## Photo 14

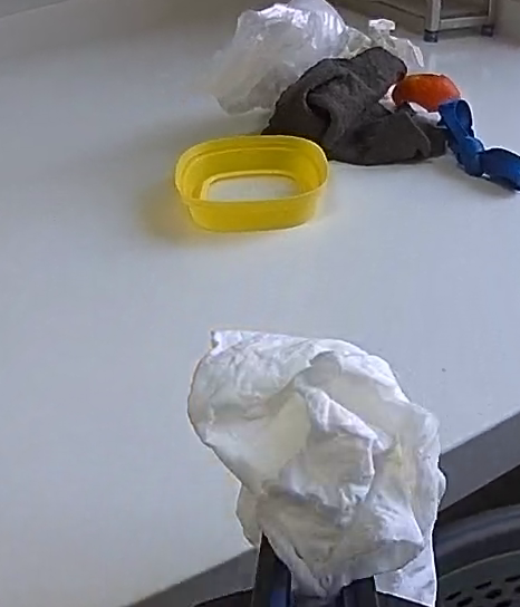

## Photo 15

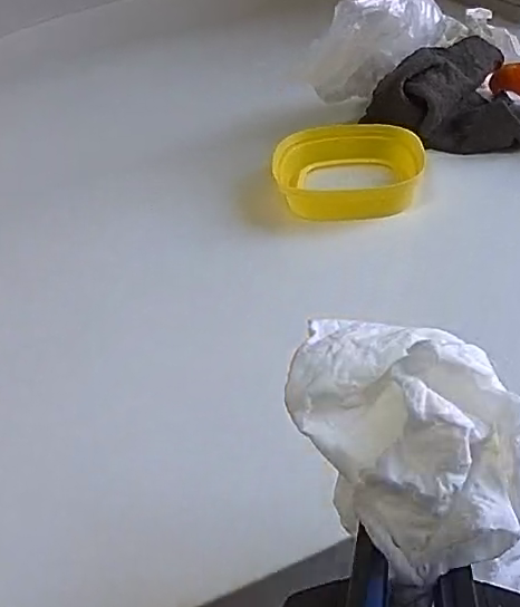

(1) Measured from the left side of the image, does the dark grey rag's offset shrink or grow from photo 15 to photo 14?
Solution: shrink
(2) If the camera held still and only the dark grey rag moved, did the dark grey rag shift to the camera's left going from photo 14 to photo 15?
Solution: no
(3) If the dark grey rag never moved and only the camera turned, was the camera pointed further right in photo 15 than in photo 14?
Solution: no
